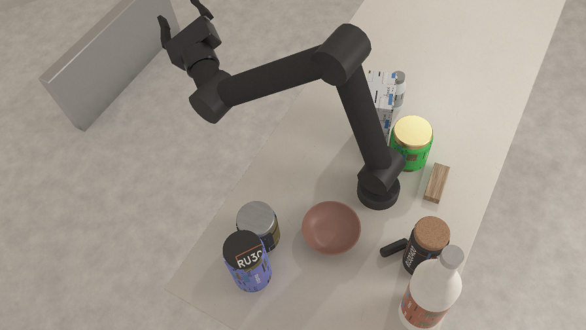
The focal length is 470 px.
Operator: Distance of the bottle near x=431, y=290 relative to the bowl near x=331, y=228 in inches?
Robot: Roughly 12.7 inches.
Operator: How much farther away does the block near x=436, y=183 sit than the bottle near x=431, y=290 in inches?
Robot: Roughly 12.4 inches.
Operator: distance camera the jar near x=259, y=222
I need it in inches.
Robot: Roughly 36.3 inches.
